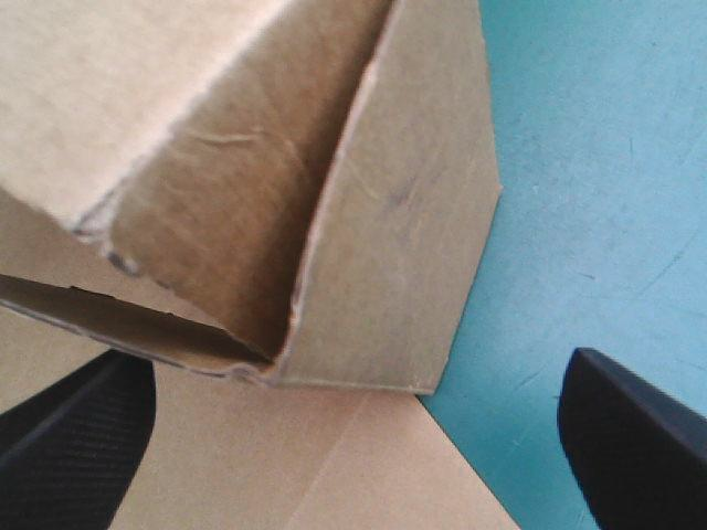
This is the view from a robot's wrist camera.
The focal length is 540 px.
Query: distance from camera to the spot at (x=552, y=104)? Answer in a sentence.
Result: The camera is separated from the spot at (x=552, y=104) by 277 mm.
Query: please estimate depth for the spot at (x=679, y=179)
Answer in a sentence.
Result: Along the camera's viewing axis, the spot at (x=679, y=179) is 253 mm out.
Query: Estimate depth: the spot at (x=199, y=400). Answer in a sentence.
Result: From the look of it, the spot at (x=199, y=400) is 280 mm from the camera.
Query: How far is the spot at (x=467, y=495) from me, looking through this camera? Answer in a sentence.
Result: The picture puts the spot at (x=467, y=495) at a depth of 239 mm.
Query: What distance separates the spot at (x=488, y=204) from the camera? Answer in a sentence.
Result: The range from the camera to the spot at (x=488, y=204) is 235 mm.
